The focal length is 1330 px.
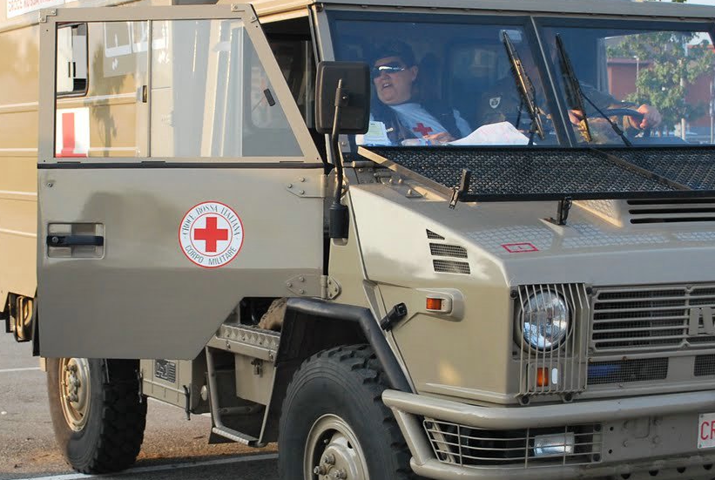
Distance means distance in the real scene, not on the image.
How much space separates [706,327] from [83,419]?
4.02 meters

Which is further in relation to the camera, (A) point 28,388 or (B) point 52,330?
(A) point 28,388

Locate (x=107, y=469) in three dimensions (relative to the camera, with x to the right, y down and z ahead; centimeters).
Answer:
(-146, 134, 771)

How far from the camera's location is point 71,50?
6240 millimetres

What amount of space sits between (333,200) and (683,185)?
4.73 ft

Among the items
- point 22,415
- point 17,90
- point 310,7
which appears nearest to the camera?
point 310,7

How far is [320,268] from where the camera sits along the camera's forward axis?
5.80 meters

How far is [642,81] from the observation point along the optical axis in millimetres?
6397

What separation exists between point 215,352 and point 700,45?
2.83 metres

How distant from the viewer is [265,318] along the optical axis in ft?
20.1

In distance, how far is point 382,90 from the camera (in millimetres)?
5888

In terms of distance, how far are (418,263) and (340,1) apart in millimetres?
1424

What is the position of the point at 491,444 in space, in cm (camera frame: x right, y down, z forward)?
(48, 74, 486)

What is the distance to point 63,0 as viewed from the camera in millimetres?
7950

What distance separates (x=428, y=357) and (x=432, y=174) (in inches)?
31.0

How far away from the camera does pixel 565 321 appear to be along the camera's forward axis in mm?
4840

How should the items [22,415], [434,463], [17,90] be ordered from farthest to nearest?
[22,415], [17,90], [434,463]

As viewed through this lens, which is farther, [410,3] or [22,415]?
[22,415]

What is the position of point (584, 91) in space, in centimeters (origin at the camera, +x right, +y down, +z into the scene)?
(104, -68, 618)

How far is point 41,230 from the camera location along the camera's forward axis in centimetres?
607

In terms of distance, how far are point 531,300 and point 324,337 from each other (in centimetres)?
134

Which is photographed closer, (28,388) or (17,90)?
(17,90)

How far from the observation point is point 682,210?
544cm
